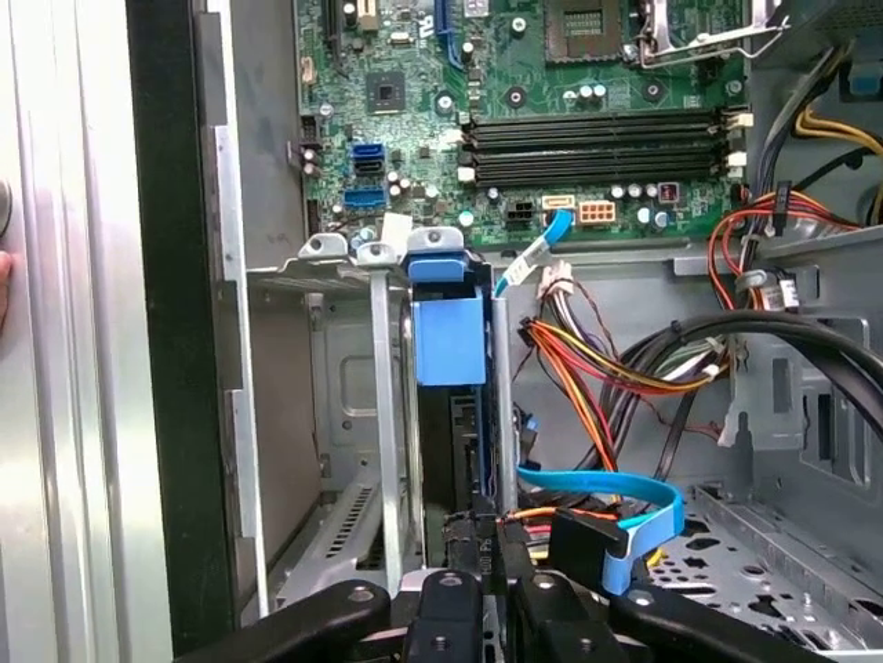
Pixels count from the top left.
toward the blue plastic latch seen at 449,325, the camera-relative depth direction for the green motherboard seen at 418,102: closer
the on-screen vertical direction for getting the blue plastic latch seen at 449,325 to the green motherboard seen at 418,102 is up
